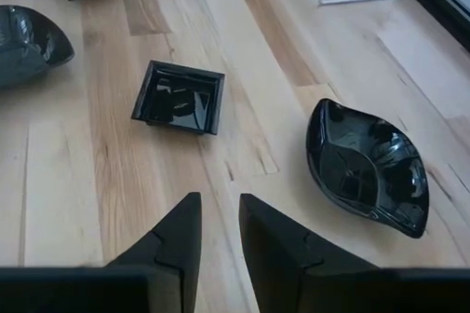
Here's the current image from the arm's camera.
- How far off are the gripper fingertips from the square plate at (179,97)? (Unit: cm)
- 14.7 centimetres
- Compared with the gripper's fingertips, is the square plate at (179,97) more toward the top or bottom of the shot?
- top
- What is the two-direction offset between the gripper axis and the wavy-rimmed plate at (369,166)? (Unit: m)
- 0.114 metres right; 0.028 metres down
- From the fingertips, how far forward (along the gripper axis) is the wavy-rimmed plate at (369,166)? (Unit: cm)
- 10.1 centimetres
